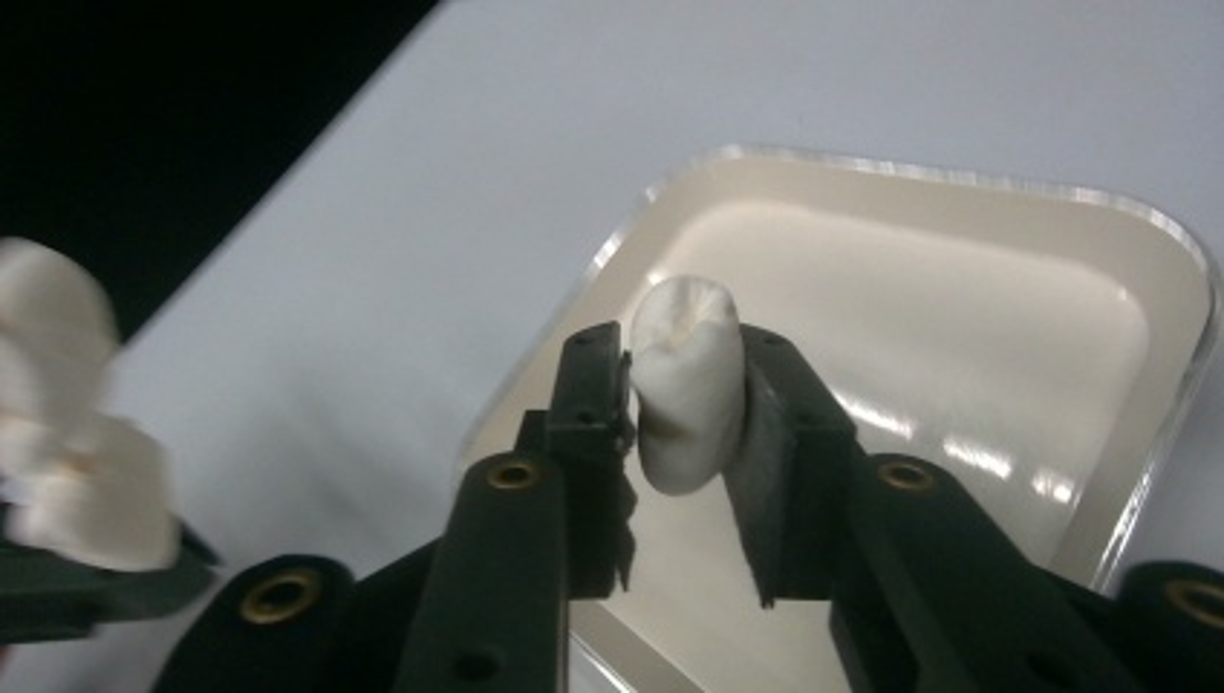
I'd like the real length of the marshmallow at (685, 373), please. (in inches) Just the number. 1.3
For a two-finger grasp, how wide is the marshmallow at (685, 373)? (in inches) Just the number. 0.6
